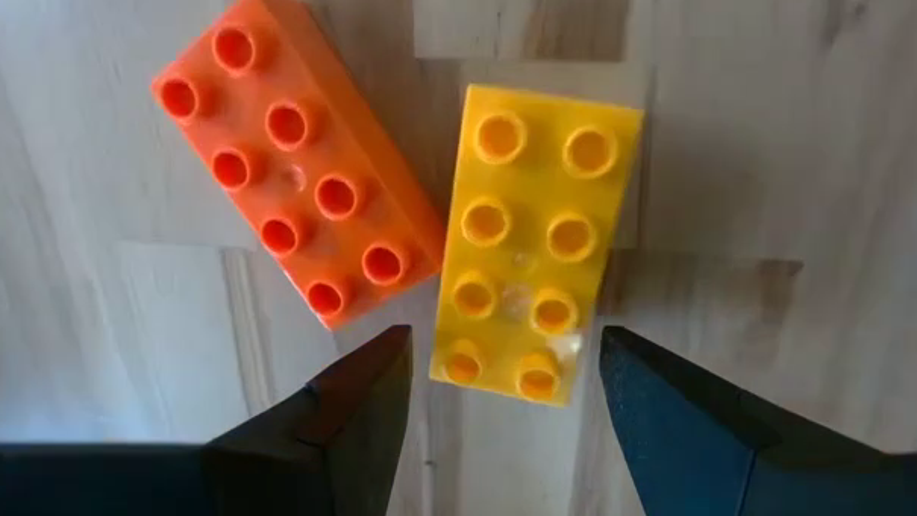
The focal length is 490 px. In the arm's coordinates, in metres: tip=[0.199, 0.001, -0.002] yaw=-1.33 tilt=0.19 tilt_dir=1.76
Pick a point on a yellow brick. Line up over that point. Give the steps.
Yellow brick: at (538, 242)
Where the gripper would land: (515, 351)
Gap right in the picture ≈ 0.005 m
Gap up in the picture ≈ 0.028 m
Picture right, in the arm's axes = (cos(yaw), sin(yaw)) = (cos(-1.33), sin(-1.33)) = (0.238, -0.971)
Picture up, in the arm's axes = (-sin(yaw), cos(yaw)) = (0.971, 0.238)
Move = gap right · picture right + gap up · picture up = 0.005 · (0.238, -0.971) + 0.028 · (0.971, 0.238) = (0.028, 0.002) m
New position = tip + move = (0.199, 0.001) + (0.028, 0.002) = (0.227, 0.003) m
Distance to move = √(0.028² + 0.002²) = 0.028 m
Lined up already (within 0.02 m)? 0.028 ≥ 0.02, so no
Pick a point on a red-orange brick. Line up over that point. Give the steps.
Red-orange brick: at (297, 176)
Where the gripper would land: (515, 351)
Gap right in the picture ≈ -0.045 m
Gap up in the picture ≈ 0.039 m
Picture right, in the arm's axes = (cos(yaw), sin(yaw)) = (cos(-1.33), sin(-1.33)) = (0.238, -0.971)
Picture up, in the arm's axes = (-sin(yaw), cos(yaw)) = (0.971, 0.238)
Move = gap right · picture right + gap up · picture up = -0.045 · (0.238, -0.971) + 0.039 · (0.971, 0.238) = (0.027, 0.053) m
New position = tip + move = (0.199, 0.001) + (0.027, 0.053) = (0.226, 0.054) m
Distance to move = √(0.027² + 0.053²) = 0.059 m
Lined up already (within 0.02 m)? 0.059 ≥ 0.02, so no
